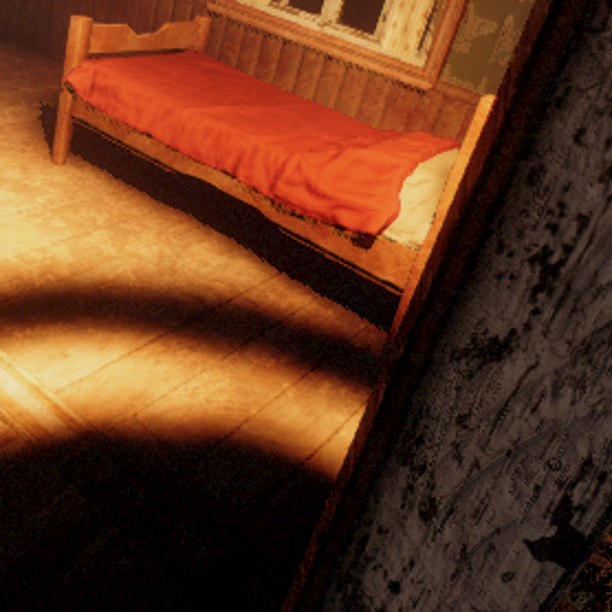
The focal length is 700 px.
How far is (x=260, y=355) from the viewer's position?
2778 mm

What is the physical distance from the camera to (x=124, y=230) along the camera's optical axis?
3280 millimetres

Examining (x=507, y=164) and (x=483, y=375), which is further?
(x=483, y=375)

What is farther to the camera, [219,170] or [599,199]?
[219,170]

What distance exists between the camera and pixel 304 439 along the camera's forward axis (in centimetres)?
246

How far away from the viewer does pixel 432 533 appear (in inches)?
42.0

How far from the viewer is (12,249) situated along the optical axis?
285 centimetres

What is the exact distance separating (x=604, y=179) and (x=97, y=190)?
312cm

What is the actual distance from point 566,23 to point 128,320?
7.24 ft

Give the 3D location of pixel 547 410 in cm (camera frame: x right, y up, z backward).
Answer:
(28, -12, -92)

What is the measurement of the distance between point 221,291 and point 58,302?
28.7 inches

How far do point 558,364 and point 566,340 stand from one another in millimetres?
33

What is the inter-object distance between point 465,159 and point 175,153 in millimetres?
1374

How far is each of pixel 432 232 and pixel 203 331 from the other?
96 cm

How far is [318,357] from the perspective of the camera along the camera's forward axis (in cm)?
289

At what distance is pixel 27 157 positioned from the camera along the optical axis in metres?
3.64

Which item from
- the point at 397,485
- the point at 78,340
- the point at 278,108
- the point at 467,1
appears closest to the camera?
the point at 397,485

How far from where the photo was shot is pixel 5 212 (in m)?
3.07

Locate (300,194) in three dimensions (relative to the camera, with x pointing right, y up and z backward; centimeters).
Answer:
(-4, 48, -294)

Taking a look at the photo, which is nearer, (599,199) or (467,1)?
(599,199)

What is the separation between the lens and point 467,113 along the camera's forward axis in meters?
3.92

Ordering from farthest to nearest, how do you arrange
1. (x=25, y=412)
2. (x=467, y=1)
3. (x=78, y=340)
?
(x=467, y=1), (x=78, y=340), (x=25, y=412)

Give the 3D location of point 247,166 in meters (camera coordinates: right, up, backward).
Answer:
(-0.27, 0.62, -3.04)
